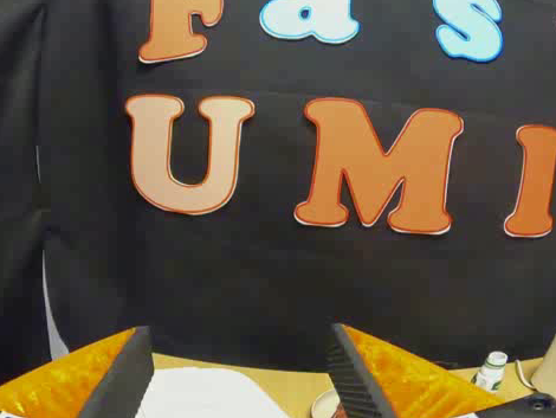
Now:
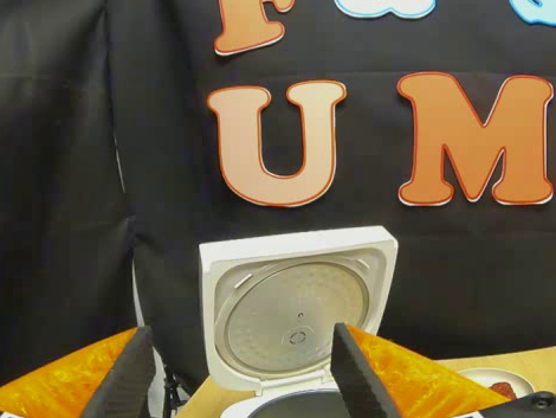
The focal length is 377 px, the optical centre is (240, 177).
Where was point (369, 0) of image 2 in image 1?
[293, 22]
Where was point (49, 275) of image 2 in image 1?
out of view
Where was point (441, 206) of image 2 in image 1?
[335, 228]
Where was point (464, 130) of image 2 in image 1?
[365, 157]
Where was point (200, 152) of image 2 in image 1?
[115, 153]
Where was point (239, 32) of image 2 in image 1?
[164, 42]
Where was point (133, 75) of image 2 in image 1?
[61, 73]
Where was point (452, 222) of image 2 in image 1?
[346, 244]
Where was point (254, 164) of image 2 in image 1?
[162, 170]
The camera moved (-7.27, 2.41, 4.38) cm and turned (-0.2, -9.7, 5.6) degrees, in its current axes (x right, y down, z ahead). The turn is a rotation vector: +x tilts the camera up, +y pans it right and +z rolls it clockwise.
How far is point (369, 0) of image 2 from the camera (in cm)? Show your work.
Match in image 1: (293, 22)
Lens distortion: too large to triangulate
Depth by eye ~ 72.7 cm
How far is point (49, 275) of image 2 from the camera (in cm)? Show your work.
Match in image 1: out of view, so can't triangulate
Depth by eye ~ 73.0 cm
